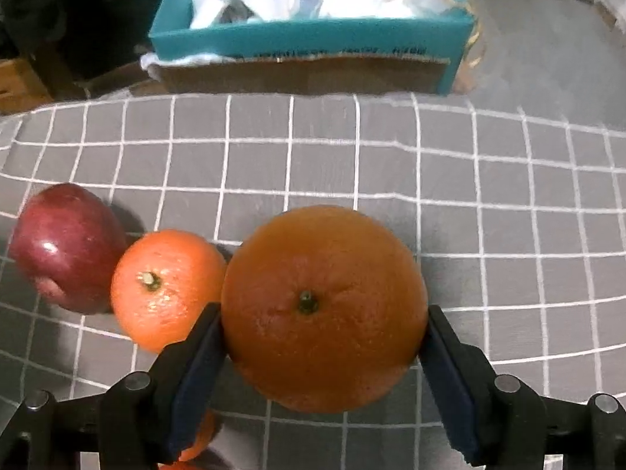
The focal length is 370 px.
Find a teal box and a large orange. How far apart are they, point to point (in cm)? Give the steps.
Teal box: at (441, 36), depth ≈ 33.4 cm
Large orange: at (325, 310), depth ≈ 8.8 cm
Gap in the image plane ≈ 24.8 cm
Depth gap = 33.4 − 8.8 = 24.6 cm
Total distance = √(gap in the image plane² + depth gap²) = √(24.8² + 24.6²) = 34.9 cm
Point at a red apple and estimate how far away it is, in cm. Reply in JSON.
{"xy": [66, 244], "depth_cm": 14.4}
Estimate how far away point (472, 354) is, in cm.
8.3
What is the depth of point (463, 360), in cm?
8.0
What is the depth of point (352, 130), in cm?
21.7
